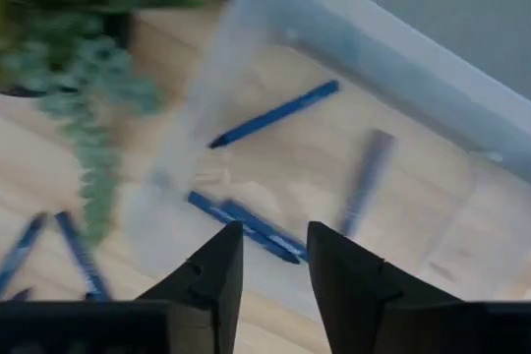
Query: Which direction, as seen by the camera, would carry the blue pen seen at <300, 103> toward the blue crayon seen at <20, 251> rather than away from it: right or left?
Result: Left.
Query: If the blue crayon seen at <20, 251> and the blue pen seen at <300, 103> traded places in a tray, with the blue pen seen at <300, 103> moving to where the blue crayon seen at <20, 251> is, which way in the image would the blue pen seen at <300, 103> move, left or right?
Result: Left.
